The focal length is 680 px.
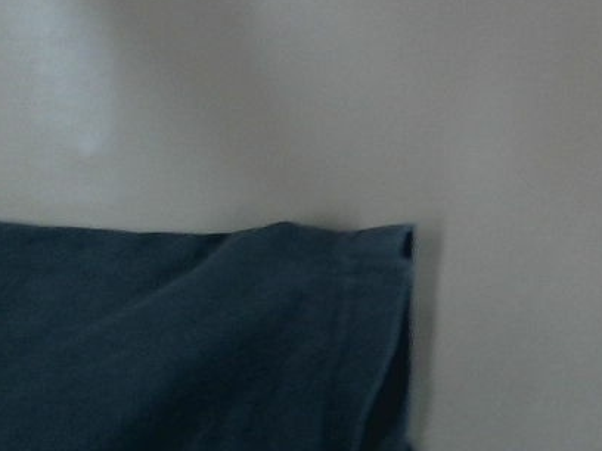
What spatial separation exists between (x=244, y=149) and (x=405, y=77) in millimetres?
76

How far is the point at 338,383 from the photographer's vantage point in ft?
0.791

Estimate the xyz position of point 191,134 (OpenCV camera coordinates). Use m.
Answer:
(-0.042, -0.034, 0.269)

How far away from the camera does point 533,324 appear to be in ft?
0.809

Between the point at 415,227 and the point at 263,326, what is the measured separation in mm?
69

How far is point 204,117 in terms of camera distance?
27.3 centimetres

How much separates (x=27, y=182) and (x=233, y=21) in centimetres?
10.7

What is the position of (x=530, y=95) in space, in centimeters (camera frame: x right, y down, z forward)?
(9.7, -5.6, 28.6)

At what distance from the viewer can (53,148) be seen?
265 millimetres

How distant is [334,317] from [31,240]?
0.115 m

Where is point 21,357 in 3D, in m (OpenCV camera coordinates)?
(-0.096, 0.046, 0.243)

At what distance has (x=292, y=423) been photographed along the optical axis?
23.8 cm

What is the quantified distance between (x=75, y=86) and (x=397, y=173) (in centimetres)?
12.8

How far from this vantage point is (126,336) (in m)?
0.243

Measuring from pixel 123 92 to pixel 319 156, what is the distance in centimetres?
8.0

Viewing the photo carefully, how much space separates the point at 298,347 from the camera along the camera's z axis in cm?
24.9

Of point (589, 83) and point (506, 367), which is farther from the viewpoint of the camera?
point (589, 83)

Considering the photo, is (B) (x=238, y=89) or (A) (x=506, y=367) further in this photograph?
(B) (x=238, y=89)

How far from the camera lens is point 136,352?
0.787ft

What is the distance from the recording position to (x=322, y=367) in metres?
0.246

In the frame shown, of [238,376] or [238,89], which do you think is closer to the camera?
[238,376]
